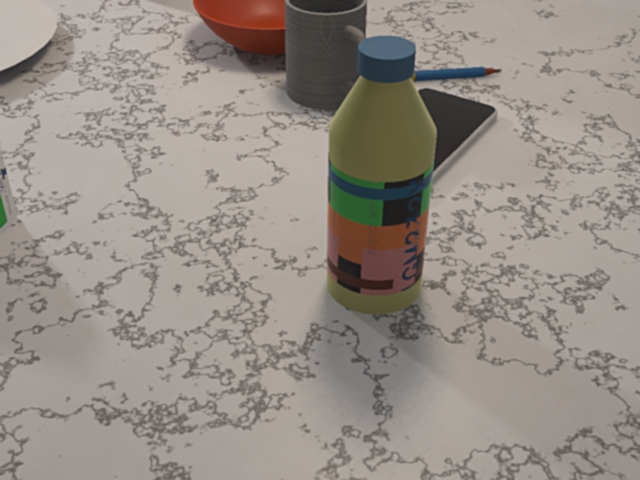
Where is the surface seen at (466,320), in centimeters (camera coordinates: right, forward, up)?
(8.7, 51.1, -4.8)

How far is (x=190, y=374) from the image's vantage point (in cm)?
47.4

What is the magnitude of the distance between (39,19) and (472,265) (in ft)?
1.712

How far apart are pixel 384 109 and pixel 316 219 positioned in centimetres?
16.2

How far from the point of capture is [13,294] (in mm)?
528

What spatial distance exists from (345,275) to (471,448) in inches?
4.99

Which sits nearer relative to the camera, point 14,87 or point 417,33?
point 14,87

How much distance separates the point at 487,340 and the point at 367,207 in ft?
0.354

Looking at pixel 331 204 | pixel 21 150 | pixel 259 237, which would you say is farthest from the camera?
pixel 21 150

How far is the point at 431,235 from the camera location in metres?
0.579

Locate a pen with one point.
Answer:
(452, 73)

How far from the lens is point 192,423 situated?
1.462 feet

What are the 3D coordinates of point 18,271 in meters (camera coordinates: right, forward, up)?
(-0.192, 0.546, -0.020)

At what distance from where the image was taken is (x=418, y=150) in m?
0.453

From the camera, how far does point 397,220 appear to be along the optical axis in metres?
0.475

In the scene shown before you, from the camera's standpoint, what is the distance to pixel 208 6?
830 millimetres

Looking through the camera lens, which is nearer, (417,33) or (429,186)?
(429,186)

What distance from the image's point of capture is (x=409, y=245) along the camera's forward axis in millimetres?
490
